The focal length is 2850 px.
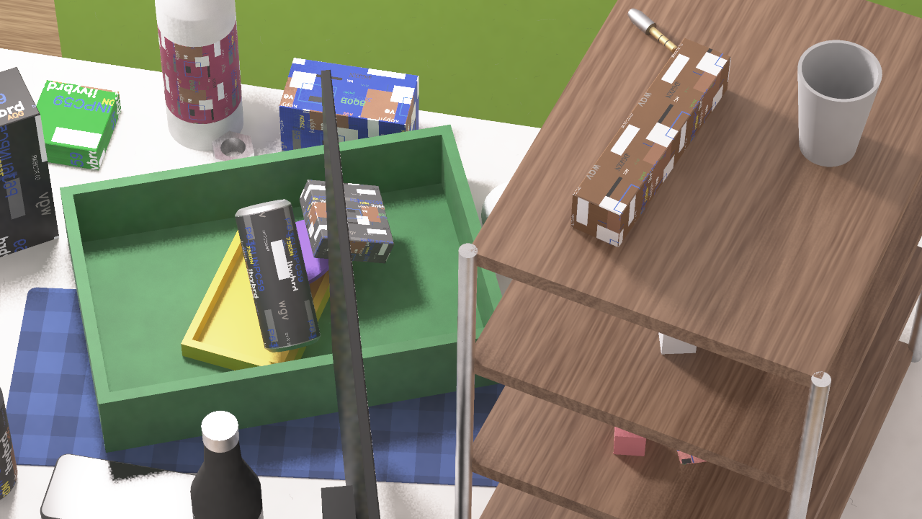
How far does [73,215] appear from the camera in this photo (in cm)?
268.6

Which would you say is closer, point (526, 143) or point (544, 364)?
point (544, 364)

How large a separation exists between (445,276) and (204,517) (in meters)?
0.437

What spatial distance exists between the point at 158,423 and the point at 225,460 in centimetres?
24.5

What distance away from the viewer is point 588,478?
2.409m

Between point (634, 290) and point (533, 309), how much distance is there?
0.180m

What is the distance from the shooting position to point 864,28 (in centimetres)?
235.8

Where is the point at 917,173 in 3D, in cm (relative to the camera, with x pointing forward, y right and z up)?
(225.9, 36.1, 6.8)

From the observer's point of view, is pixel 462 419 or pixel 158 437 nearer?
pixel 462 419

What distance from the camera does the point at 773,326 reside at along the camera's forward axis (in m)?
2.161

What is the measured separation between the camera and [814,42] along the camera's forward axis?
234.7 centimetres

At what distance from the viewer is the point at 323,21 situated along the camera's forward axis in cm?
309.3

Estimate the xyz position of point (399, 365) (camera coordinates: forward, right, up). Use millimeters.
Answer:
(2603, -56, -96)

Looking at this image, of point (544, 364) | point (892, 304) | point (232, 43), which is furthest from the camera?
point (232, 43)

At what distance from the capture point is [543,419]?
244.6cm

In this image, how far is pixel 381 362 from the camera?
259.3 centimetres

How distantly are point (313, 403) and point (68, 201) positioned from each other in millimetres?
311
